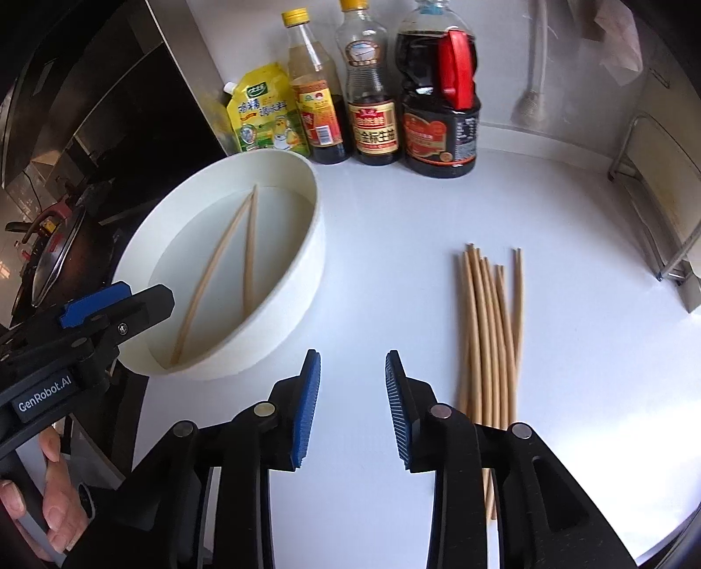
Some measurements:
Prompt: Which of the point at (486, 194) or the point at (398, 515) is the shorter distance from the camera?
Response: point at (398, 515)

Prompt: quick q: the point at (529, 149) farther from cam than the point at (286, 502)? Answer yes or no.
Response: yes

Prompt: Which one's nearer, the point at (203, 103) or the point at (295, 349)?
Response: point at (295, 349)

Prompt: Work out how far the point at (310, 484) is from the camera's viewpoint. Use inches. Number only.
Response: 7

Prompt: Determine the distance from the point at (310, 484) to the point at (398, 515). Use inches. Number only.
Response: 3

Prompt: How far is the point at (295, 349) away from the point at (203, 103), in inches? Number only.
Response: 15

Prompt: What's the straight distance from the point at (286, 502) over to the point at (486, 194), in inches? Number only.
Response: 16

